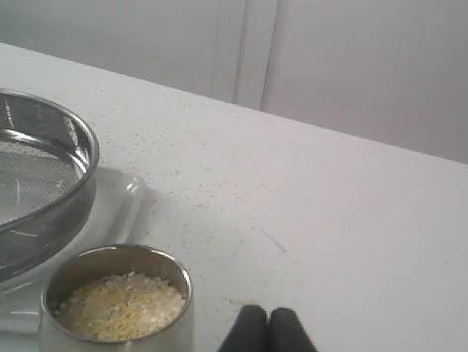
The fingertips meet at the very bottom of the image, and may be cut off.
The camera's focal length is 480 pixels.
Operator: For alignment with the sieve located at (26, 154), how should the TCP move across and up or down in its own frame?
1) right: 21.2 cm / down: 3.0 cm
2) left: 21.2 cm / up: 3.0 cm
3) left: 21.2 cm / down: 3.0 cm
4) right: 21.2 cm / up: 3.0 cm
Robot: 3)
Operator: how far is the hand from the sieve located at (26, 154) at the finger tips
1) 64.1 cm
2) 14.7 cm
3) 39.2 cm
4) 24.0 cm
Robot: 3)
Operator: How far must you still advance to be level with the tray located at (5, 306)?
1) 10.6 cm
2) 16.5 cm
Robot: 2)
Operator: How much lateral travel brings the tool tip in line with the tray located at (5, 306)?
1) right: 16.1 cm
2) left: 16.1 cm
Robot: 2)
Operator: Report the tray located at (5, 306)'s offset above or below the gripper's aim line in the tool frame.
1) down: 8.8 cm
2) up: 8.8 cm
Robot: 1)
